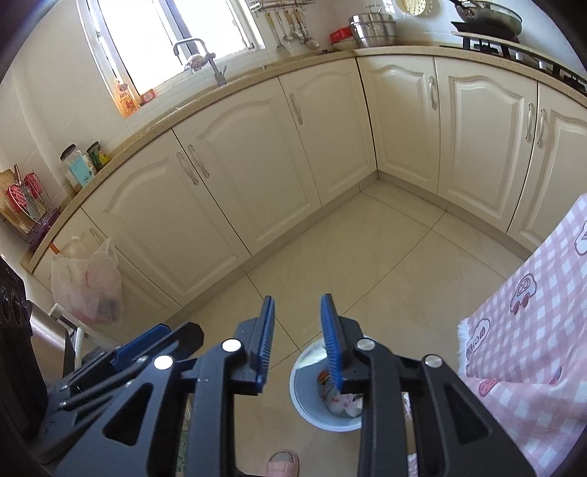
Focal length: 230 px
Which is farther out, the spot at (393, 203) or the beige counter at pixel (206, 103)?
spot at (393, 203)
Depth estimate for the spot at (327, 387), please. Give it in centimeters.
60.7
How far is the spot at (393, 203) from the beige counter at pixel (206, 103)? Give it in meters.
1.005
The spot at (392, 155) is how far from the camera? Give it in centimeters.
106.0
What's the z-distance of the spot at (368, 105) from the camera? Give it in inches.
37.2
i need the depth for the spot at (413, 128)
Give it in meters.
0.828
